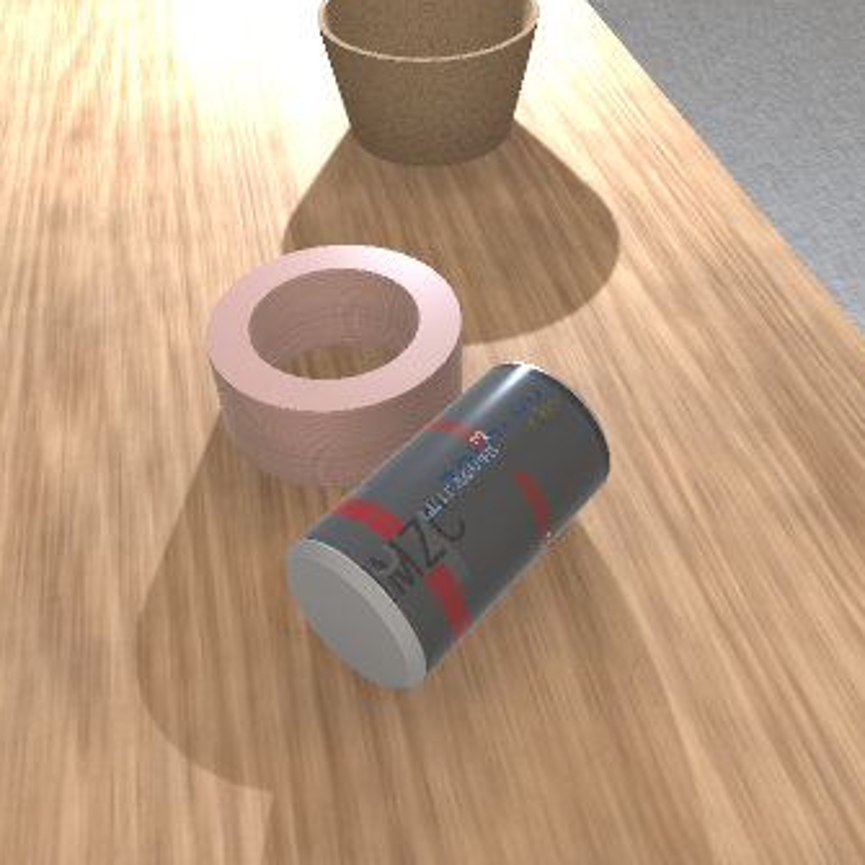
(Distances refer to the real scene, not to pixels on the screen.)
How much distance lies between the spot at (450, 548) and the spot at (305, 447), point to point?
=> around 10.4 centimeters
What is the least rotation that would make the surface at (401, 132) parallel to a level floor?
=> around 78 deg
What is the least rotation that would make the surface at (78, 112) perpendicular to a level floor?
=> around 90 deg
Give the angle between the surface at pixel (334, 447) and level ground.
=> around 90 deg
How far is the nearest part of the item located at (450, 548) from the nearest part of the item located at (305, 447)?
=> around 1.4 centimeters
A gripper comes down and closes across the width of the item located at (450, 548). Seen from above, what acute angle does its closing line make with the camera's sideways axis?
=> around 42 deg
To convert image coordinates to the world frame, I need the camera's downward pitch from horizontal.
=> around 47 deg
